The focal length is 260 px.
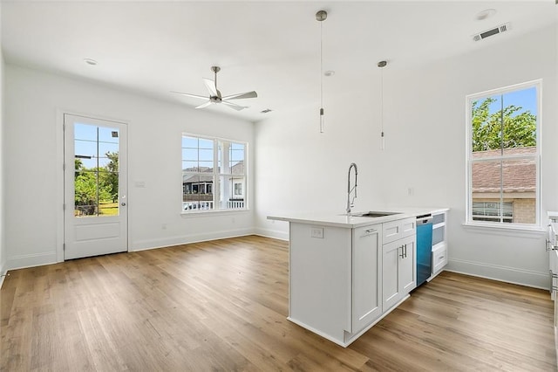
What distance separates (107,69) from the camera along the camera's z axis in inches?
161

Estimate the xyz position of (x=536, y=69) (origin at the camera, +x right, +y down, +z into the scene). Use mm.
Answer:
(3179, -1436, 3266)

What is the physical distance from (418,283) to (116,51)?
4.84m

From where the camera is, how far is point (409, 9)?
274cm

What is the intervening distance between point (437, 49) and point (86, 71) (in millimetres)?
5196

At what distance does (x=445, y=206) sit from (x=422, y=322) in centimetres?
215

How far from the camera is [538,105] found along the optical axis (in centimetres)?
330

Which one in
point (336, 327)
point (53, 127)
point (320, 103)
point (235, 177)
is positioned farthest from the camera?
point (235, 177)

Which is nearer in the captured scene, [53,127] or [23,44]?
[23,44]

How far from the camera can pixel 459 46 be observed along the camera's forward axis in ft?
11.5

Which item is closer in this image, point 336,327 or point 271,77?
point 336,327

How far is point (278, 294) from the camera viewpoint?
3.03 meters

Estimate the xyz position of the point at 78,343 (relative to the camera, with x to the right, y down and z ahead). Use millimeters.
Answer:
(-1575, 1233, 2074)

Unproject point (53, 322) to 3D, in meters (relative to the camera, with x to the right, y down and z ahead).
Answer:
(-2.05, 1.24, 2.41)

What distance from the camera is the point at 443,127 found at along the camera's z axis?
3988 mm

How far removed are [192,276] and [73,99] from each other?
370 cm

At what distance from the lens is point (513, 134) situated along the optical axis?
3531 mm

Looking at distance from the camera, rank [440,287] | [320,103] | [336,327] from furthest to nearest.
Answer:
[320,103], [440,287], [336,327]

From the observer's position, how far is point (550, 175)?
315 centimetres

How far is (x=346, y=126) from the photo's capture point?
5.22m

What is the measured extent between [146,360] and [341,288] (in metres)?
1.50

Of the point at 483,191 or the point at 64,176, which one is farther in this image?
the point at 64,176

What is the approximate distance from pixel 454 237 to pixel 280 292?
2.69m
